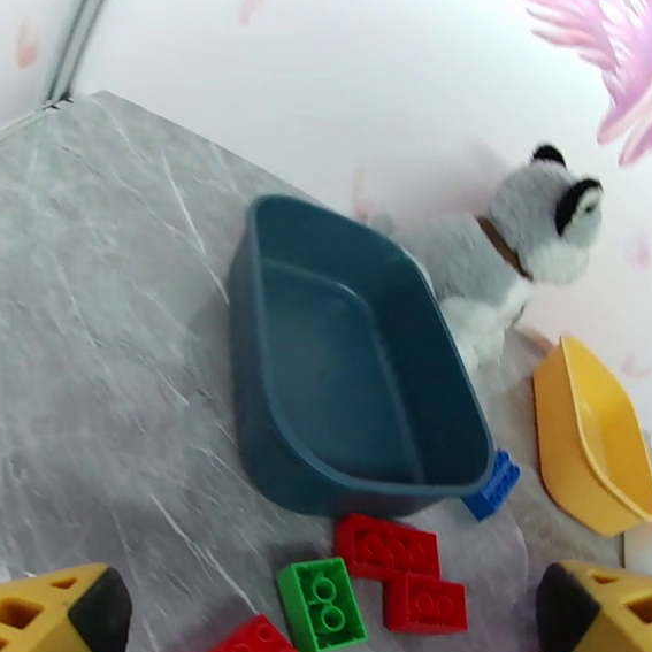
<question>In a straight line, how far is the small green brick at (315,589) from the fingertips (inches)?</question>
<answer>6.3 inches</answer>
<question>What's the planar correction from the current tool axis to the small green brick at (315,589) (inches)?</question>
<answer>0.5 inches to the left; 5.1 inches down</answer>
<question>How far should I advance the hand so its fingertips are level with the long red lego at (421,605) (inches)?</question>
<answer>4.0 inches</answer>
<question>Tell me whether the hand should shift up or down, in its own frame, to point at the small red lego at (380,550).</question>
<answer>Down</answer>
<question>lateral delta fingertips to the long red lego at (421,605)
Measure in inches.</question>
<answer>1.9 inches to the right</answer>
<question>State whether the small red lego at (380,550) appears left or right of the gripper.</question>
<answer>Right</answer>
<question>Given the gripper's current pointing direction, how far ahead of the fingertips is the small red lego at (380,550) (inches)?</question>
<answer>4.9 inches</answer>
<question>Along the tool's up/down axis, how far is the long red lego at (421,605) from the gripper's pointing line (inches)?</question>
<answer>6.3 inches down</answer>
